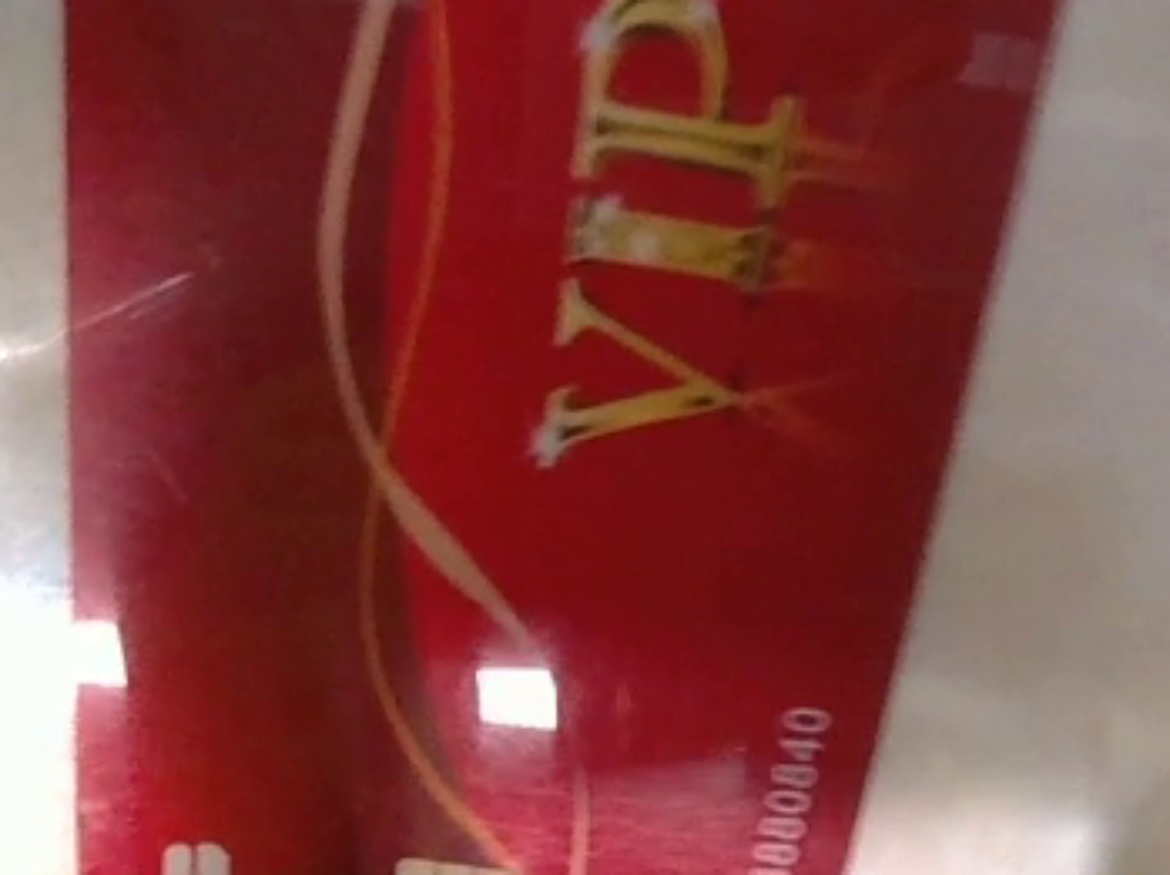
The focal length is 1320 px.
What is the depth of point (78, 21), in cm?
7.3
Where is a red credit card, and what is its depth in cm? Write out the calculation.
Location: (551, 145)
Edge pixels: (74, 329), (936, 494)
Span in the image = √((936 − 74)² + (494 − 329)²) = 878 px
Physical span ≈ 5.4 cm
Distance = focal length × physical span / span in the image = 1320 × 5.4 / 878 = 8.1 cm
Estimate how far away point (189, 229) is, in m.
0.077
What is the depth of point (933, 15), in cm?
7.3
